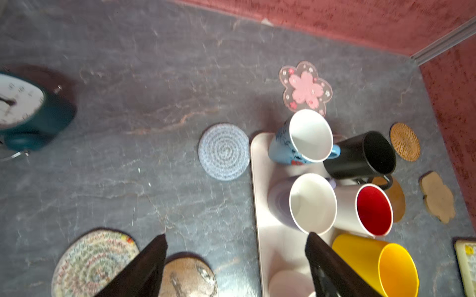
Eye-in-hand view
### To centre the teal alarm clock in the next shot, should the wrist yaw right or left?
left

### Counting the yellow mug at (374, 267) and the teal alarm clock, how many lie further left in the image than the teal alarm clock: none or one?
none

